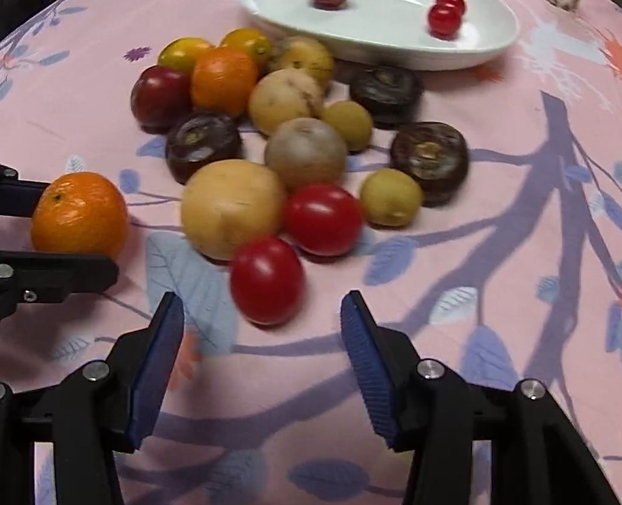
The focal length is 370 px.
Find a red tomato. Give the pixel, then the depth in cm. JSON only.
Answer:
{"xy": [267, 280], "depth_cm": 12.6}

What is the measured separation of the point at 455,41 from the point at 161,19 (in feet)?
0.932

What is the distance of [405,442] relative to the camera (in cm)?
7.2

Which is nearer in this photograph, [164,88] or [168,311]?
[168,311]

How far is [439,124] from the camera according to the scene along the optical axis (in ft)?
0.564

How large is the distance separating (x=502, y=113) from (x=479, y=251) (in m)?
0.119

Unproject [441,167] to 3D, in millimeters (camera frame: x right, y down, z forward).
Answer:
(63, -38, 161)

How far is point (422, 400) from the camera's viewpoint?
0.078 metres

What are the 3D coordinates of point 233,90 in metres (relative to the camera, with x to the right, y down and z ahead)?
(-0.041, -0.088, 0.181)

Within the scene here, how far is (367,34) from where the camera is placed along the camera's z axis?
25.3 cm

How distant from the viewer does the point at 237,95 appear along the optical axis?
18.3 centimetres

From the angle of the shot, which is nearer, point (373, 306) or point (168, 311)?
point (168, 311)

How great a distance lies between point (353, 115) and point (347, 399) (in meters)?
0.134

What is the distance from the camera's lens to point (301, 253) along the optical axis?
0.521 ft

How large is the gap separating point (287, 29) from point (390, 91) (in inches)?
3.22

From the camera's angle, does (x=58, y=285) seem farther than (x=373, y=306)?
No

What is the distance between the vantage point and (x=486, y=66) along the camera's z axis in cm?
24.3

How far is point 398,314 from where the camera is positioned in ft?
0.475
